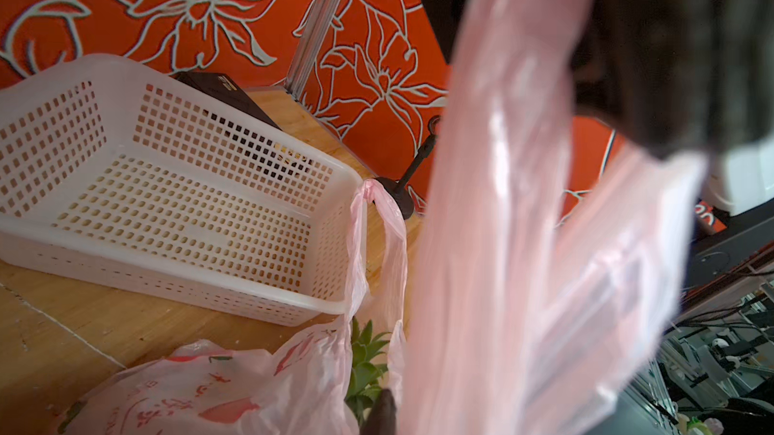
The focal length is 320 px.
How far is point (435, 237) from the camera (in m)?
0.078
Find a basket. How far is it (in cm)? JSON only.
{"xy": [128, 185], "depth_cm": 40.0}
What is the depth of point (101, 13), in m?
0.431
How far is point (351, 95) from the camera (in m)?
0.803
